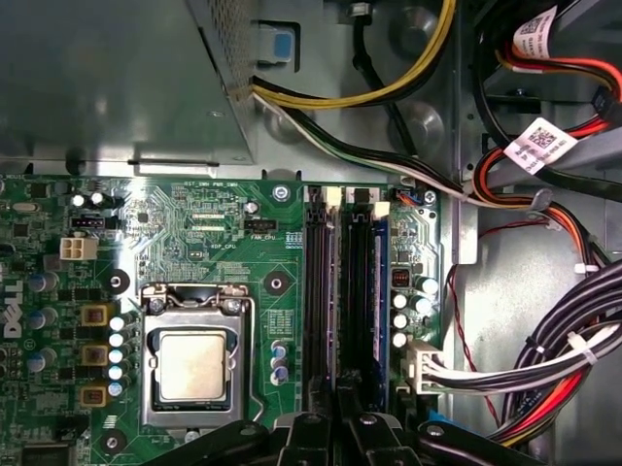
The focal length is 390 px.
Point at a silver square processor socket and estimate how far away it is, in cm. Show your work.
Pixel: (190, 373)
Opposite edges: (190, 330), (192, 401)
Span in the image = sqrt((192 - 190)^2 + (401 - 330)^2) = 71 px
Actual span ≈ 3.3 cm
Depth = focal length * actual span / span in the image = 390 * 3.3 / 71 = 18.1 cm
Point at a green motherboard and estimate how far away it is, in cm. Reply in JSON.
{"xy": [85, 242], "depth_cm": 17.2}
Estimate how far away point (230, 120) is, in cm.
12.4
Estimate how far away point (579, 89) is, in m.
0.19
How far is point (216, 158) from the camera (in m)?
0.18
